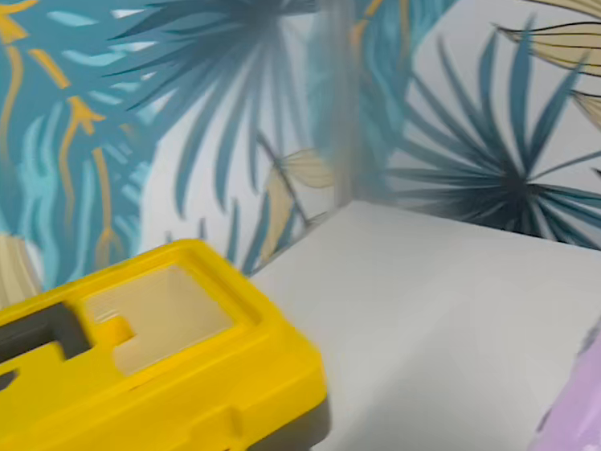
How far does the point at [495, 198] sit from the point at [447, 158], in inches?
About 3.4 inches
How far does the point at [517, 153] sit from the point at [460, 399], in inches?
About 14.5 inches
How far does the point at [23, 112] sit from the point at [395, 14], in inches?
About 19.2 inches
Depth estimate for the point at [395, 14], please. Answer in inches.
About 29.8 inches
What depth would a depth sensor at the camera report for the point at [460, 399], in inches?
About 18.8 inches
Is the point at [530, 198] further away from the camera than the point at [23, 112]?
Yes
Give the depth of the point at [495, 198] relative to the camera. Answer in inches.
About 30.2 inches
